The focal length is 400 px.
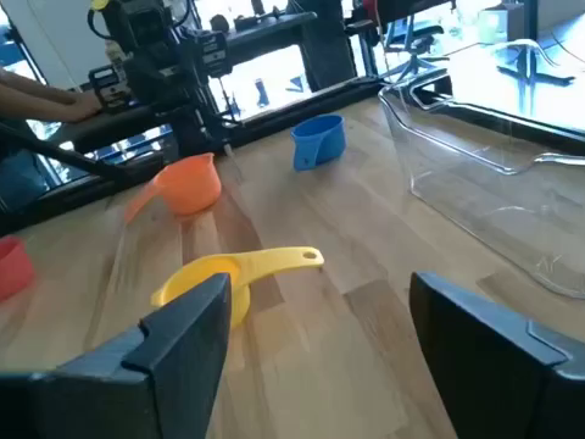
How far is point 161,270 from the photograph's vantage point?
0.43 metres

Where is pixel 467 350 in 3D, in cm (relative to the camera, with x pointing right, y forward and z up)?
(3.5, 7.9, -2.6)

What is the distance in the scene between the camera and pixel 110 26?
20.45 inches

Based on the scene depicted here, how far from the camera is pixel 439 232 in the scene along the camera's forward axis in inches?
13.98

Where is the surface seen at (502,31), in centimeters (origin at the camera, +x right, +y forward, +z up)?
(178.0, 333.7, 159.5)

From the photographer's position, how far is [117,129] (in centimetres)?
98.4

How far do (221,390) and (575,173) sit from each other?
0.37 metres

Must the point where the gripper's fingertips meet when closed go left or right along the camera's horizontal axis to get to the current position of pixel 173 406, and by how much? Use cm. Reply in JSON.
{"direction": "left", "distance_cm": 2.9}

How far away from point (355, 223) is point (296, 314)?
0.13 metres

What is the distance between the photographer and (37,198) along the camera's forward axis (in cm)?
73.3

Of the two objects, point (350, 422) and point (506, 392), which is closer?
point (506, 392)

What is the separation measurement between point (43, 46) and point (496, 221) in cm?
312.8

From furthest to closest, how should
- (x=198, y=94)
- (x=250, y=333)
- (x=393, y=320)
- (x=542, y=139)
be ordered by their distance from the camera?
1. (x=198, y=94)
2. (x=542, y=139)
3. (x=250, y=333)
4. (x=393, y=320)

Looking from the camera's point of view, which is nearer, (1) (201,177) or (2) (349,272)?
(2) (349,272)

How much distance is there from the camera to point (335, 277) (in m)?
0.34

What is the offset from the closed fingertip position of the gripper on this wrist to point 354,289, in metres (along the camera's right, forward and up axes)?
(0.041, 0.214, -0.038)

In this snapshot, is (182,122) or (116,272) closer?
(116,272)

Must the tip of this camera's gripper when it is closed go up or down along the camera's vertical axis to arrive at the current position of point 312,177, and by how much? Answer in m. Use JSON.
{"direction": "up", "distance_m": 0.075}

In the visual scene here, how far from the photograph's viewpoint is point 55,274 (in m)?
0.50

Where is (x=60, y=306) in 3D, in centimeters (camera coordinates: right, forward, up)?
(-25.7, 43.0, -9.6)

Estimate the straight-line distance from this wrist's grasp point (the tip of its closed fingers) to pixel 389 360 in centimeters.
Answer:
17.5

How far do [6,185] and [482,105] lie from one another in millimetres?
780

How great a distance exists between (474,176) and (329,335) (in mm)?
245

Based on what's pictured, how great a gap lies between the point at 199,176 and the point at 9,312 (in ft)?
0.90

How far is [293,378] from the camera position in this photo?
267 millimetres

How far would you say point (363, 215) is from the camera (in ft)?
1.36

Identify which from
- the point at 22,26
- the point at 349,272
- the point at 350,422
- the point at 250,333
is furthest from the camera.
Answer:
the point at 22,26
